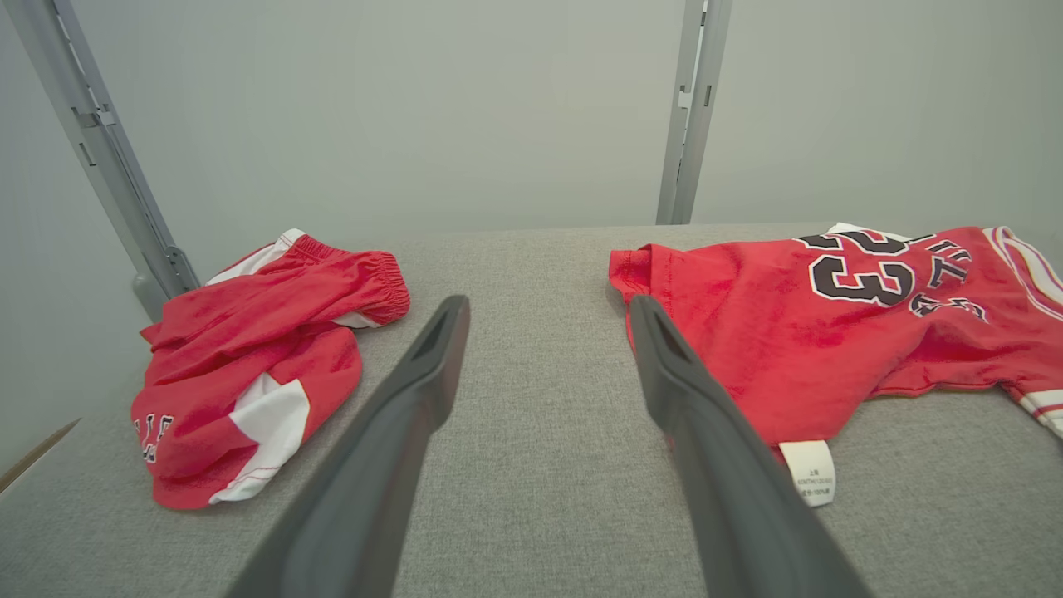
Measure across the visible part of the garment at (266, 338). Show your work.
Physical span ~ 17.7 cm
Edge pixels: (147, 466), (349, 252)
Span in pixels = sqrt((349 - 147)**2 + (466 - 252)**2) = 294 px
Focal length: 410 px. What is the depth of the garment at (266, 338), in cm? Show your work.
Depth = focal length * physical span / span in pixels = 410 * 17.7 / 294 = 24.7 cm
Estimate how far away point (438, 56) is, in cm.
65.7
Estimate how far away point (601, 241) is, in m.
0.457
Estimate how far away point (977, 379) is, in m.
0.248
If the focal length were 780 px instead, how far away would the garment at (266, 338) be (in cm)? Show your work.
Depth = focal length * physical span / span in pixels = 780 * 17.7 / 294 = 47.0 cm
